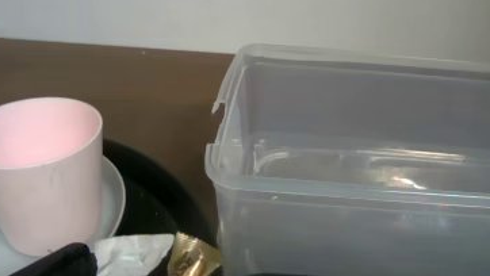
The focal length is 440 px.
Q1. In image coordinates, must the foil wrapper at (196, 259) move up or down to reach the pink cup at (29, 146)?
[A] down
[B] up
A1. B

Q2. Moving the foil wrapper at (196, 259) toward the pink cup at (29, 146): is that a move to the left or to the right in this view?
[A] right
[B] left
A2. B

